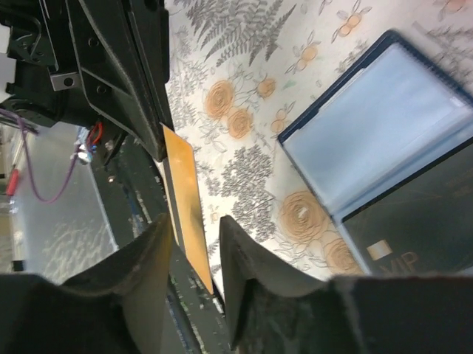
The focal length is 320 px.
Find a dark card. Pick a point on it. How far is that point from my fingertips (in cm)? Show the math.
Where the fingertips would meet: at (194, 220), depth ≈ 14.9 cm
Dark card: at (429, 228), depth ≈ 16.8 cm
Forward = object depth − fingertip depth = 16.8 − 14.9 = 1.9 cm
Right of the fingertips ≈ 12.5 cm
Down from the fingertips ≈ 0.7 cm
Total distance = √(forward² + right² + down²) = √(1.9² + 12.5² + 0.7²) = 12.7 cm
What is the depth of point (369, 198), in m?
0.196
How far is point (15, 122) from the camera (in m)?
0.756
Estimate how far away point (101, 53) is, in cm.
18.9
